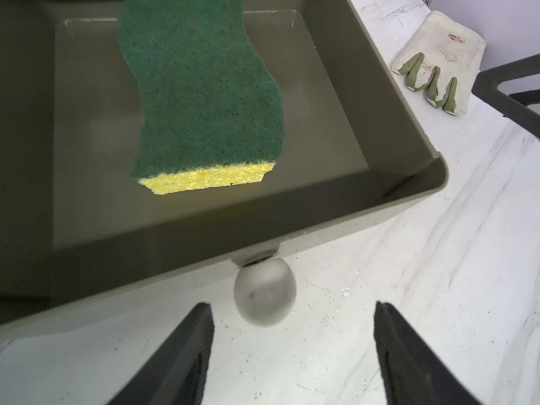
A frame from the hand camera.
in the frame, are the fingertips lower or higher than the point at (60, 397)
Higher.
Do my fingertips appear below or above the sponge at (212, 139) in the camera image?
Below.
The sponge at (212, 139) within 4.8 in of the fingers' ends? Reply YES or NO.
YES.
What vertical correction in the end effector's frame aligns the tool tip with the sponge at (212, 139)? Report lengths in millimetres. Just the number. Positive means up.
41
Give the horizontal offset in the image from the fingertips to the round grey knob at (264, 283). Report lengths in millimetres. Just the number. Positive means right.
-14
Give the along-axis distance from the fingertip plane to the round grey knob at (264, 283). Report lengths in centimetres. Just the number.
2
